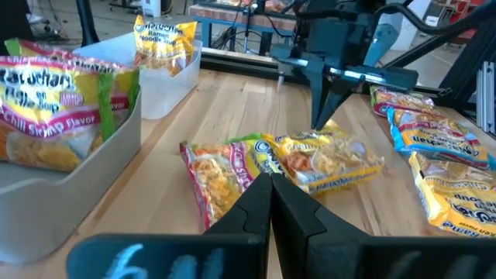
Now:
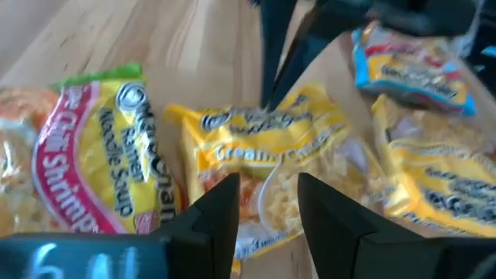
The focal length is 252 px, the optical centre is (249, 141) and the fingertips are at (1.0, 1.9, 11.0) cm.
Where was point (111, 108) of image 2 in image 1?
[253, 151]
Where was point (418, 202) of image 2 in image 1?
[450, 212]
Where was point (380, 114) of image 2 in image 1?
[414, 162]
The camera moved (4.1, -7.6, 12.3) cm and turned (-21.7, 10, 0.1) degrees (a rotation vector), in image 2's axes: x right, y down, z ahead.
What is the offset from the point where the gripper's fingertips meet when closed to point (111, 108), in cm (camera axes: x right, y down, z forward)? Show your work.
Match in image 1: (253, 151)
Lens distortion: small
Corrected for the turn = (253, 151) rotated by (21.7, -10, -0.1) degrees = (207, 51)
Disparity in x = 207 − 111 = 96 px
Pixels from centre = 207 − 249 = -42 px
Depth = (focal length × move right − pixels from centre × move ahead) / disparity = (252 × 4.1 − (-42) × 12.3) / 96 = (1033.2 − (-516.6)) / 96 = 1549.8 / 96 = 16.1 cm
Right of the camera = (x − centre x) × depth / focal length = (111 − 249) × 16.1 / 252 = -8.8 cm
Down from the camera = (y − centre y) × depth / focal length = (108 − 141) × 16.1 / 252 = -2.1 cm
Offset = (right, down, depth) − fingertips = (-8.8, -2.1, 16.1) − (1.0, 1.9, 11.0) = (-9.8, -4.0, 5.1) cm
Between the fingers? no
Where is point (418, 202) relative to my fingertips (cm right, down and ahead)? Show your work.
Match in image 1: (450, 212)
Lens distortion: small
Corrected for the turn = (450, 212) rotated by (21.7, -10, -0.1) degrees = (382, 112)
Disparity in y = 112 − 202 = -90 px
Pixels from centre = 112 − 141 = -29 px
Depth = (focal length × move down − pixels from centre × move ahead) / disparity = (252 × (-7.6) − (-29) × 12.3) / (-90) = (-1915.2 − (-356.7)) / (-90) = -1558.5 / (-90) = 17.3 cm
Right of the camera = (x − centre x) × depth / focal length = (418 − 249) × 17.3 / 252 = 11.6 cm
Down from the camera = (y − centre y) × depth / focal length = (202 − 141) × 17.3 / 252 = 4.2 cm
Offset = (right, down, depth) − fingertips = (11.6, 4.2, 17.3) − (1.0, 1.9, 11.0) = (10.6, 2.3, 6.3) cm
Between the fingers? no
